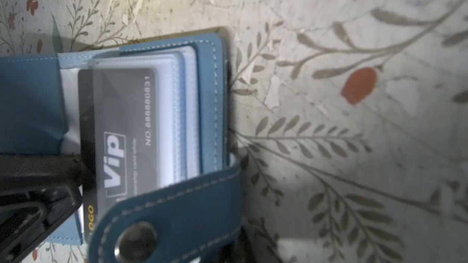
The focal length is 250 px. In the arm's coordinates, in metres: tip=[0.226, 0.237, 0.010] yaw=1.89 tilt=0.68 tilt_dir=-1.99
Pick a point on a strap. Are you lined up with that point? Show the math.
Strap: pixel (190, 236)
Going straight down, the gripper lands at: (236, 237)
Gap right in the image ≈ 0.006 m (measured parallel to the ground, though from here the point appears left of the landing spot)
Gap up in the image ≈ 0.017 m
Image right, in the arm's axes = (cos(yaw), sin(yaw)) = (cos(1.89), sin(1.89)) = (-0.314, 0.949)
Image up, in the arm's axes = (-sin(yaw), cos(yaw)) = (-0.949, -0.314)
Move = gap right × image right + gap up × image up = 0.006 × (-0.314, 0.949) + 0.017 × (-0.949, -0.314) = (-0.018, 0.000) m
Goal = tip + move = (0.226, 0.237) + (-0.018, 0.000) = (0.208, 0.237) m
Length of the move = √((-0.018)² + 0.000²) = 0.018 m
Lined up (within 0.02 m)? 0.018 < 0.02, so yes
